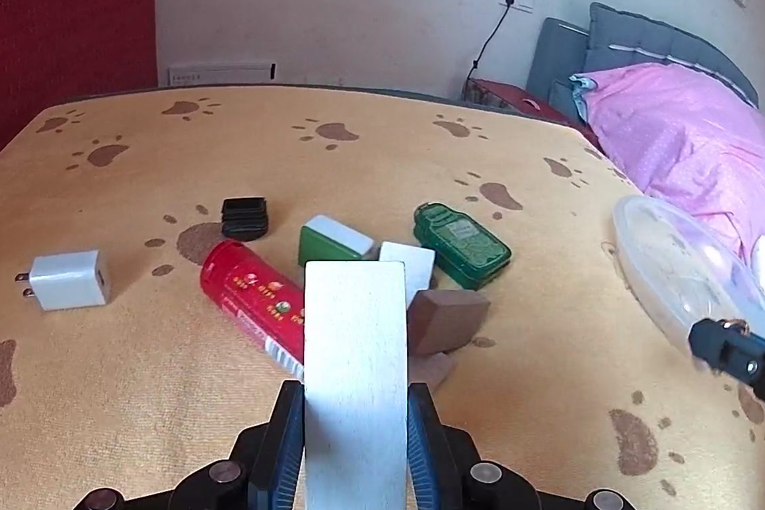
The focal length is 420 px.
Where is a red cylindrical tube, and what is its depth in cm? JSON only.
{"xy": [263, 301], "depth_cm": 18.7}
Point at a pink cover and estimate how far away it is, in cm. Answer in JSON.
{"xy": [693, 146], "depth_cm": 89.1}
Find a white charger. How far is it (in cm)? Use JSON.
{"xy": [68, 280], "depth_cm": 18.3}
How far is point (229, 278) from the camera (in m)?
0.196
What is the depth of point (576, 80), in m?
1.327
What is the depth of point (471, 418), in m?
0.190
